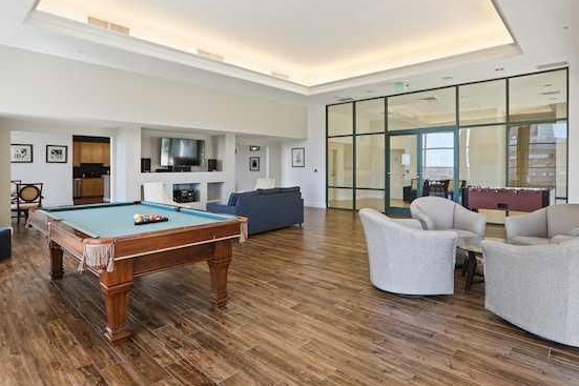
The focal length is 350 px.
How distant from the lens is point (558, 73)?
6.82 m

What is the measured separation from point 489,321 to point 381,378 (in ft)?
4.39

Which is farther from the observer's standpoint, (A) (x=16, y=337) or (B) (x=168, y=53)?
(B) (x=168, y=53)

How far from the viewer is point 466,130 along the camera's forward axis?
8.03 m

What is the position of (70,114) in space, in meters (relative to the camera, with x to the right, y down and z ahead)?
(-3.91, -1.41, 6.18)

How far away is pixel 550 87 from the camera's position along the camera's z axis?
6.96 m

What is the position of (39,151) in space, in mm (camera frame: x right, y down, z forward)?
(-7708, -1261, 10616)

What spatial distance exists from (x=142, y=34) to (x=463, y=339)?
20.6 feet

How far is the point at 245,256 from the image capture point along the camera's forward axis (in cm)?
490

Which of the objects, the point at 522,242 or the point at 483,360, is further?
the point at 522,242

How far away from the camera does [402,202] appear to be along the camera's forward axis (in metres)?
9.25

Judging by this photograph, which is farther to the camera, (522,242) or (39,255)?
(39,255)

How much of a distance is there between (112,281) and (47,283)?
1901 mm

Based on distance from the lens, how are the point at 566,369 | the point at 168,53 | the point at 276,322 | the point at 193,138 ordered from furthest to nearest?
1. the point at 193,138
2. the point at 168,53
3. the point at 276,322
4. the point at 566,369

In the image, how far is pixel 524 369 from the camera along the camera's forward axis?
7.21 feet

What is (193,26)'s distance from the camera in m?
5.90

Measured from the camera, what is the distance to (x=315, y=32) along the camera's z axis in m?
6.17

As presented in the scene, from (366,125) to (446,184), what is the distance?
279 centimetres

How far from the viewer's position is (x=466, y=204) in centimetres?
647

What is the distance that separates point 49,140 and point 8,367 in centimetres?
1074

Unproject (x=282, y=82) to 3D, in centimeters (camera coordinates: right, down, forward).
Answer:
(-18, -262, 827)

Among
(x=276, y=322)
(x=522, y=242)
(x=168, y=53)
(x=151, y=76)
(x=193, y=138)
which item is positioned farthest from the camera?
(x=193, y=138)

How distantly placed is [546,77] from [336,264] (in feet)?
19.7
